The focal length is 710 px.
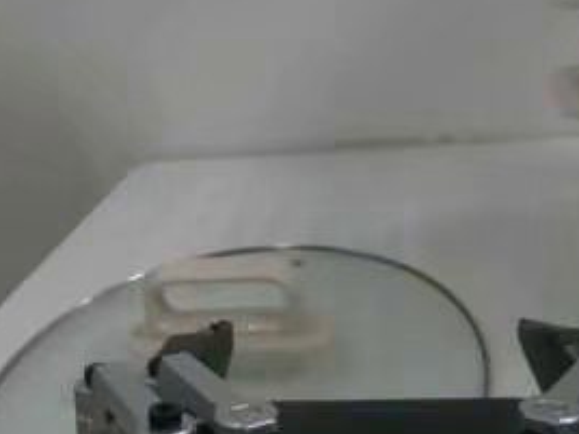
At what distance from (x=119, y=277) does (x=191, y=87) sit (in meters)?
0.263

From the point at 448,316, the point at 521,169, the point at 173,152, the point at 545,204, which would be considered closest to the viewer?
the point at 448,316

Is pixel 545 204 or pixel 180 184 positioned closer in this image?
pixel 545 204

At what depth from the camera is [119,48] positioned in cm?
73.0

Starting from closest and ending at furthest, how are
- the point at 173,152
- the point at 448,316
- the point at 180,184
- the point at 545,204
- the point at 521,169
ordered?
the point at 448,316 → the point at 545,204 → the point at 521,169 → the point at 180,184 → the point at 173,152

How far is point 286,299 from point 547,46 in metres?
0.408

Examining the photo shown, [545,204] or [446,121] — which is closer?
[545,204]

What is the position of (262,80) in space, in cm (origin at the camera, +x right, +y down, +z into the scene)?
(-2.7, -13.9, 72.0)

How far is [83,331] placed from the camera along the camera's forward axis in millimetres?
478

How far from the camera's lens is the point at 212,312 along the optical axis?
1.360 feet

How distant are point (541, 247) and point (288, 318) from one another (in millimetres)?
212

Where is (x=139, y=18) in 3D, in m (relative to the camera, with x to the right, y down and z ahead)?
(-0.150, -0.200, 0.712)

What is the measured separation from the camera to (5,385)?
0.436 m

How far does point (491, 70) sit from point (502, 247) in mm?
240

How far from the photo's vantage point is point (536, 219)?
1.777 ft

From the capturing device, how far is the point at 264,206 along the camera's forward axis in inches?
24.75

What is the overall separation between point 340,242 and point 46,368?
0.222 meters

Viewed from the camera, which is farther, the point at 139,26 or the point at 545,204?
the point at 139,26

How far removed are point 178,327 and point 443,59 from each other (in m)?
0.403

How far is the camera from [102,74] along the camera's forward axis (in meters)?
0.744

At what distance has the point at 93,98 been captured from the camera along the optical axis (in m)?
0.756

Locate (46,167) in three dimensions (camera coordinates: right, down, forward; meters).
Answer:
(-0.266, -0.056, 0.800)

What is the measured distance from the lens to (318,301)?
0.472 metres
